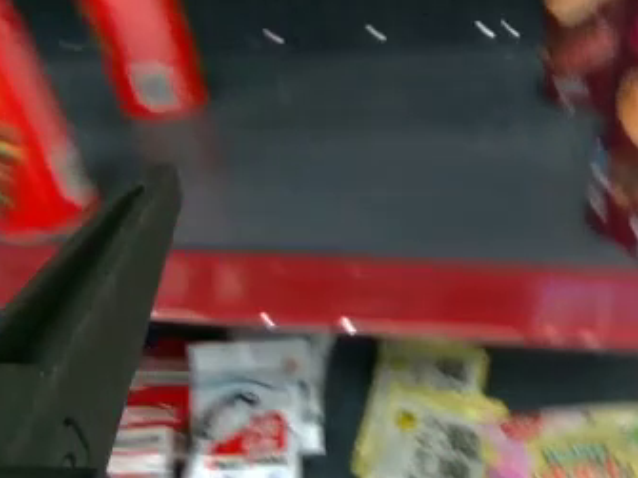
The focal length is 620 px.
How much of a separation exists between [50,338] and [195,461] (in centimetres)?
66.9

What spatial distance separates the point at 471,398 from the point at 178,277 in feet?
1.536

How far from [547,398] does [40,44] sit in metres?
0.684

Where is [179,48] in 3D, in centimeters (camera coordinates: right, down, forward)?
(-10.5, -14.6, 48.5)

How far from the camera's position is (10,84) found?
1.128 feet

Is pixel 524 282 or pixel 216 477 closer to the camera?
pixel 524 282

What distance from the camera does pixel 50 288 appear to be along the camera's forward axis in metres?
0.096

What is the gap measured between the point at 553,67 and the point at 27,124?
1.097ft

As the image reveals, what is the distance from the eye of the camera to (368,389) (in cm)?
77.2

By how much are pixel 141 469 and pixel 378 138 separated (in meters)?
0.486

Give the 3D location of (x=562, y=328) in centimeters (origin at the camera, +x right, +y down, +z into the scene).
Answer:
(12.6, 4.6, 31.5)

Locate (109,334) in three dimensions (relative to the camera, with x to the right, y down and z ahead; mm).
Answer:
(-31, 14, 98)

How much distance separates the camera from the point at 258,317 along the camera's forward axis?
1.173 feet

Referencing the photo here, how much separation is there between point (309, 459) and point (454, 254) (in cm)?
46.8

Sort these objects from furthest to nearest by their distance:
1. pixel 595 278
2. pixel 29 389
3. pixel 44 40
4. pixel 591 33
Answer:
pixel 44 40 → pixel 591 33 → pixel 595 278 → pixel 29 389

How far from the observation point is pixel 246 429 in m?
0.718

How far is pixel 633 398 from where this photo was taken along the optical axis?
2.315 ft

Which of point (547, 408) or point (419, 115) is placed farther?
point (547, 408)

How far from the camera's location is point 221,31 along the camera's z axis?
605mm

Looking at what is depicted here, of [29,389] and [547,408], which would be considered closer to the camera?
[29,389]

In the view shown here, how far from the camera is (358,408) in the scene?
0.758 m

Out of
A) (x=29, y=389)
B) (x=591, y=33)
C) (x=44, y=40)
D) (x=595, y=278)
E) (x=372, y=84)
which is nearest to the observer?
(x=29, y=389)

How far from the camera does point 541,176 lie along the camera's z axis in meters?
0.372
